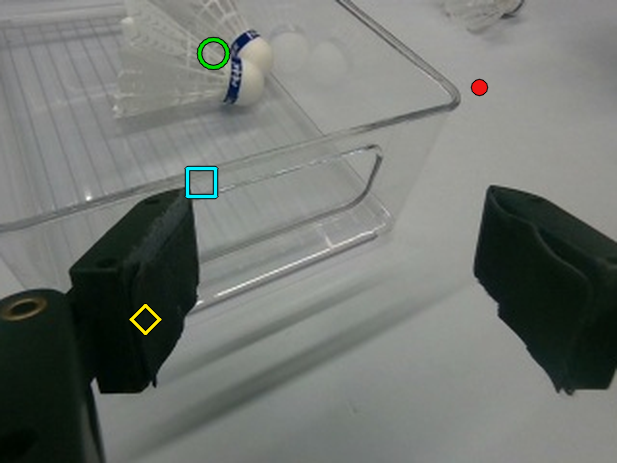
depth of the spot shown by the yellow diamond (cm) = 7.5
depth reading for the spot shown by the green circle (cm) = 22.7
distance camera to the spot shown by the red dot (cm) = 31.3
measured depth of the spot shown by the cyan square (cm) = 10.4
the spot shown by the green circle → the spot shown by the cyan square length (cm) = 15.1
